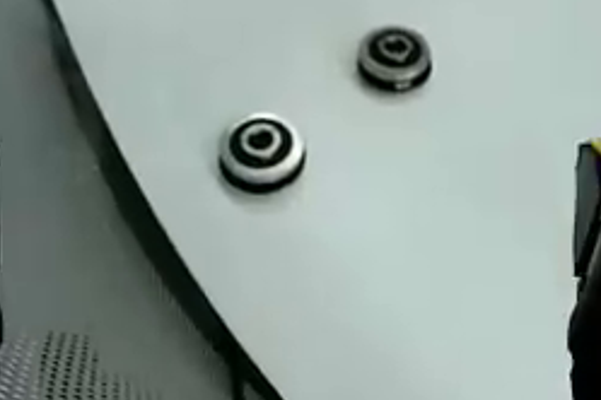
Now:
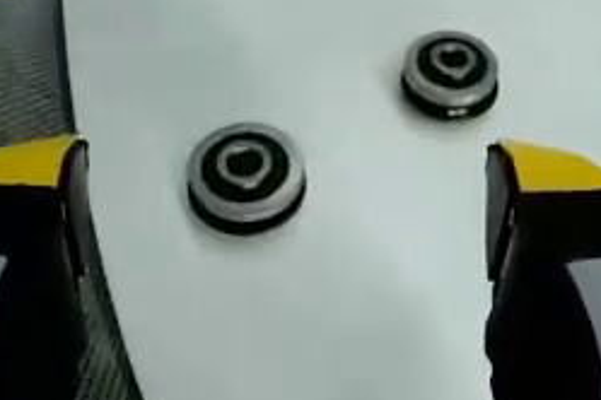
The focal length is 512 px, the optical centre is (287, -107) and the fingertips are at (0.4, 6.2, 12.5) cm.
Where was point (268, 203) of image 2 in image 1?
[280, 167]
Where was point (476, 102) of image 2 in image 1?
[416, 76]
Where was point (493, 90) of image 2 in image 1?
[428, 66]
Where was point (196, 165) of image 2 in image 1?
[225, 143]
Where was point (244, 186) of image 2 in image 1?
[262, 156]
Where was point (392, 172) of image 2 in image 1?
[364, 136]
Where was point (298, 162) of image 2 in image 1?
[297, 136]
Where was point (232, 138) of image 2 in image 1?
[251, 122]
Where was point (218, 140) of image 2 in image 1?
[240, 124]
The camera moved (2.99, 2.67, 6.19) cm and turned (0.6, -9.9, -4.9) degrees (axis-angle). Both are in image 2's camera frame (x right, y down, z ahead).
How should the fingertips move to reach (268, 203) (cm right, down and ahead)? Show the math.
In image 1: (280, 167)
Lens distortion: large, but it mostly cancels out here
Corrected for the turn = (280, 167) rotated by (-0.6, 9.9, 4.9) degrees = (345, 179)
Parallax in x = 345 - 268 = 77 px
Pixels from centre = 345 - 287 = 58 px
Depth = (focal length · move right - pixels from centre · move ahead) / parallax = (512 · 2.99 - 58 · 6.19) / 77 = (1530.88 - 359.02) / 77 = 1171.86 / 77 = 15.2 cm
Right of the camera ≈ -0.7 cm
Down from the camera ≈ 10.6 cm
From the fingertips = (right, down, depth) - fingertips = (-0.7, 10.6, 15.2) - (0.4, 6.2, 12.5) = (-1.1, 4.4, 2.7) cm
Is that point where the fingertips would close? no
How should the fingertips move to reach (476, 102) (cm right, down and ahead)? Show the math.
In image 1: (416, 76)
Lens distortion: too large to triangulate
Depth ≈ 18.5 cm
Right of the camera ≈ 7.7 cm
Down from the camera ≈ 8.5 cm
From the fingertips = (right, down, depth) - fingertips = (7.7, 8.5, 18.5) - (0.4, 6.2, 12.5) = (7.3, 2.3, 6.0) cm
Is that point where the fingertips would close? no
